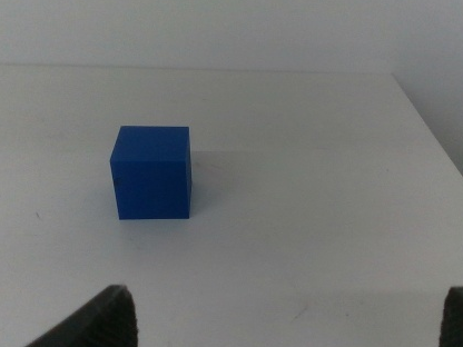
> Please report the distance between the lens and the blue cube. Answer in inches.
14.0 inches.
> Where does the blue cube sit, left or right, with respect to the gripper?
Left.
